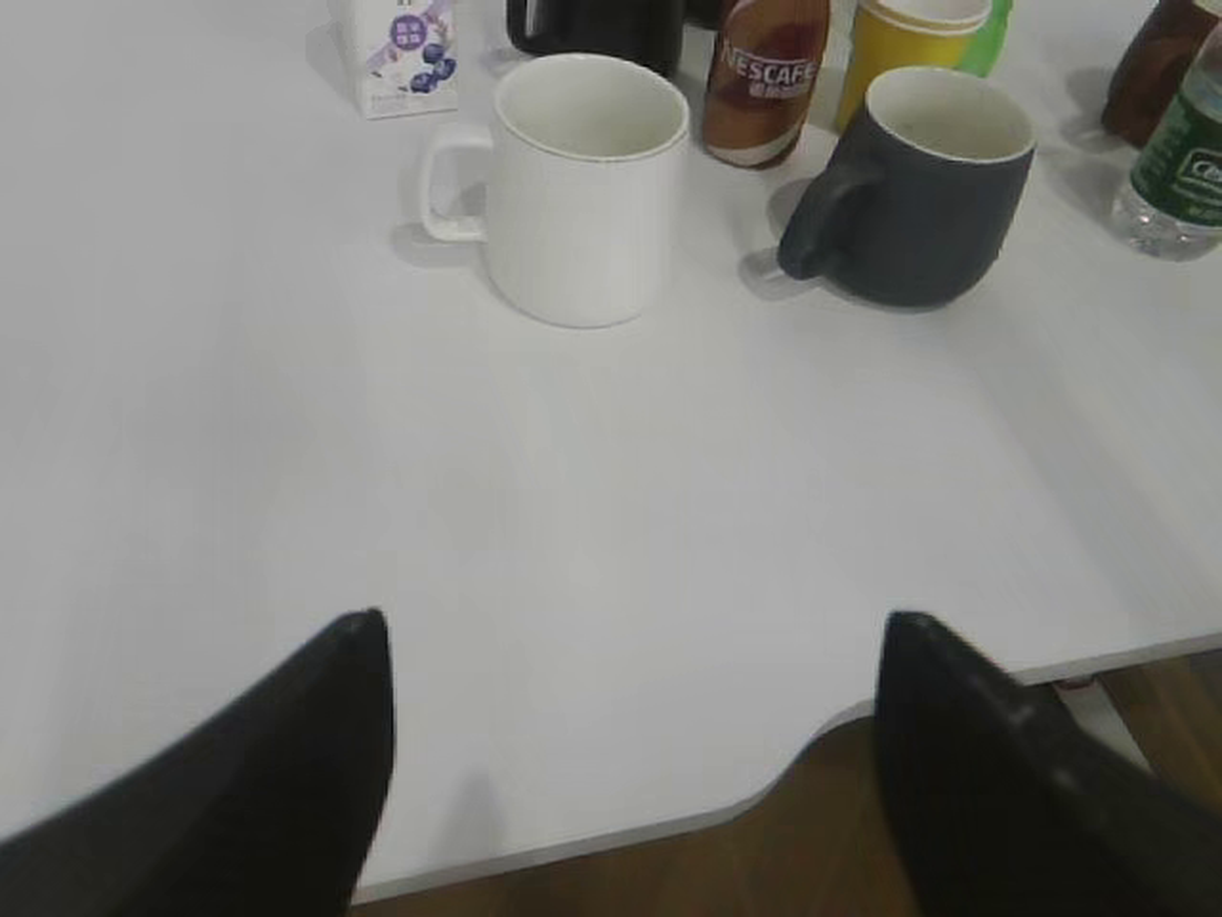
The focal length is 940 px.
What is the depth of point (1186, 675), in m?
0.351
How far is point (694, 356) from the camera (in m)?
0.413
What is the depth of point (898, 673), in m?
0.109
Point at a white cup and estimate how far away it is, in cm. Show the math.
Pixel: (587, 138)
Edges: (532, 313), (568, 54)
Size in the image = sqrt((568 - 532)^2 + (313 - 54)^2) = 261 px
Actual size: about 11.2 cm
Depth = focal length * actual size / size in the image = 940 * 11.2 / 261 = 40.3 cm
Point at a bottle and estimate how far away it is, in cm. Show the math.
Pixel: (770, 46)
Edges: (710, 67), (813, 90)
Size in the image = sqrt((813 - 710)^2 + (90 - 67)^2) = 106 px
Actual size: about 5.4 cm
Depth = focal length * actual size / size in the image = 940 * 5.4 / 106 = 47.9 cm
